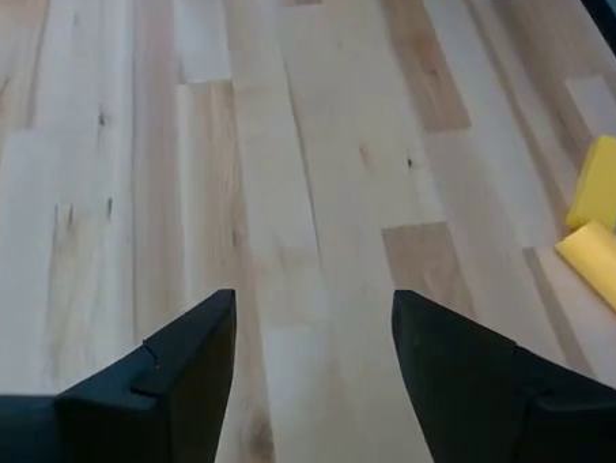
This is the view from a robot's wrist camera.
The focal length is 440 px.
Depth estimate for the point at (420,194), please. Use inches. 12.3 in.
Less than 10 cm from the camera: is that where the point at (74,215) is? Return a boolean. False
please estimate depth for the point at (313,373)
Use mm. 256 mm.
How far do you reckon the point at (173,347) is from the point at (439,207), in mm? 265 mm.
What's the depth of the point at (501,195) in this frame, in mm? 316 mm.
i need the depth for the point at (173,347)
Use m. 0.071 m.
